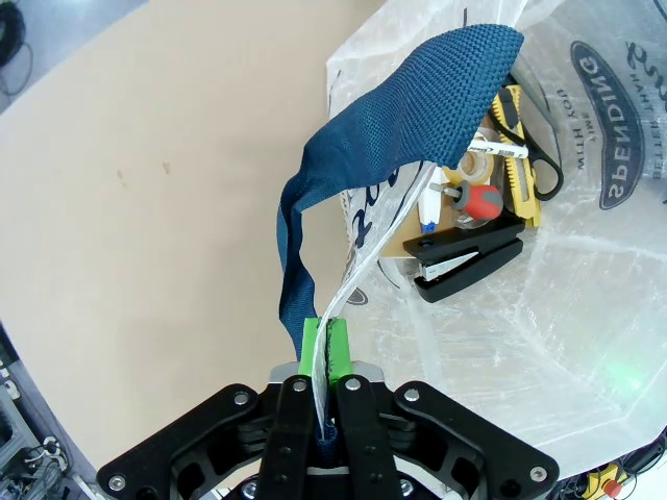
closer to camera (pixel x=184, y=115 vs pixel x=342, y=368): pixel x=342, y=368
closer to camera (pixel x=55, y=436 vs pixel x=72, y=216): pixel x=72, y=216
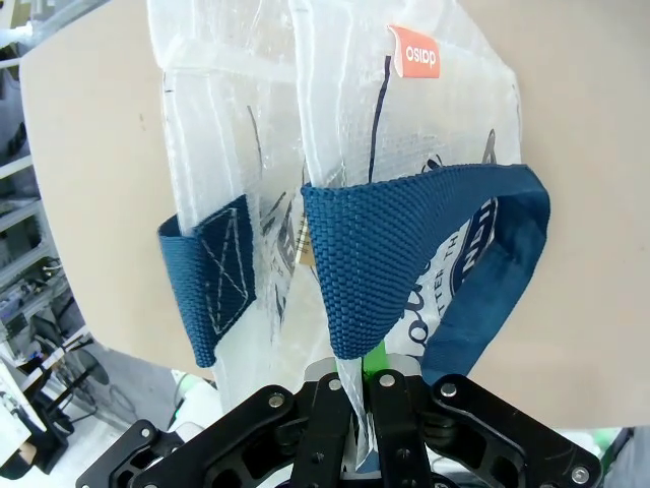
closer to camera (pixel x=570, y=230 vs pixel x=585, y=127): pixel x=585, y=127
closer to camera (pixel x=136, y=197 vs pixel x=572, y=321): pixel x=572, y=321
